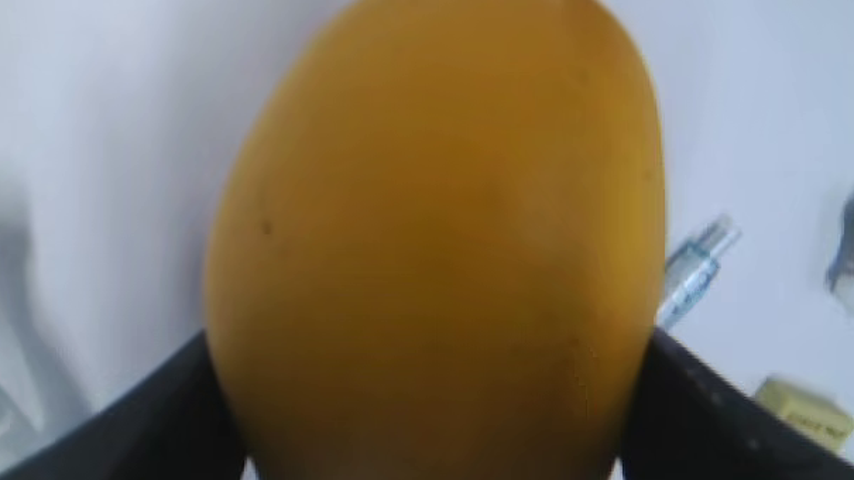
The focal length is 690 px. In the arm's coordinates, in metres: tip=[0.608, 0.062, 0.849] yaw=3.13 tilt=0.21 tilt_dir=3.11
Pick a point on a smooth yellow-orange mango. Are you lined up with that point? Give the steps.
Smooth yellow-orange mango: pixel (436, 257)
Where the gripper would land: (432, 392)
Gap right in the picture ≈ -0.006 m
Gap up in the picture ≈ 0.041 m
Picture right, in the arm's axes = (cos(yaw), sin(yaw)) = (cos(3.13), sin(3.13)) = (-1.000, 0.012)
Picture up, in the arm's axes = (-sin(yaw), cos(yaw)) = (-0.012, -1.000)
Move = gap right × picture right + gap up × picture up = -0.006 × (-1.000, 0.012) + 0.041 × (-0.012, -1.000) = (0.006, -0.041) m
Goal = tip + move = (0.608, 0.062) + (0.006, -0.041) = (0.614, 0.021) m
Length of the move = √(0.006² + (-0.041)²) = 0.041 m
Lined up (within 0.02 m)? 0.041 ≥ 0.02, so no
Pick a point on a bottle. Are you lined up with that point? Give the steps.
Bottle: pixel (690, 268)
Where the gripper would land: (432, 392)
Gap right in the picture ≈ 0.091 m
Gap up in the picture ≈ -0.019 m, after correcting for the viewing angle (in raw pixels, the point is above the landing spot)
Picture right, in the arm's axes = (cos(yaw), sin(yaw)) = (cos(3.13), sin(3.13)) = (-1.000, 0.012)
Picture up, in the arm's axes = (-sin(yaw), cos(yaw)) = (-0.012, -1.000)
Move = gap right × picture right + gap up × picture up = 0.091 × (-1.000, 0.012) + (-0.019) × (-0.012, -1.000) = (-0.091, 0.020) m
Goal = tip + move = (0.608, 0.062) + (-0.091, 0.020) = (0.517, 0.082) m
Length of the move = √((-0.091)² + 0.020²) = 0.093 m
Lined up (within 0.02 m)? 0.093 ≥ 0.02, so no
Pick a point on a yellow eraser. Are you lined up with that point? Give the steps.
Yellow eraser: pixel (801, 408)
Where the gripper would land: (432, 392)
Gap right in the picture ≈ 0.138 m
Gap up in the picture ≈ -0.073 m
Picture right, in the arm's axes = (cos(yaw), sin(yaw)) = (cos(3.13), sin(3.13)) = (-1.000, 0.012)
Picture up, in the arm's axes = (-sin(yaw), cos(yaw)) = (-0.012, -1.000)
Move = gap right × picture right + gap up × picture up = 0.138 × (-1.000, 0.012) + (-0.073) × (-0.012, -1.000) = (-0.137, 0.075) m
Goal = tip + move = (0.608, 0.062) + (-0.137, 0.075) = (0.471, 0.137) m
Length of the move = √((-0.137)² + 0.075²) = 0.156 m
Lined up (within 0.02 m)? 0.156 ≥ 0.02, so no
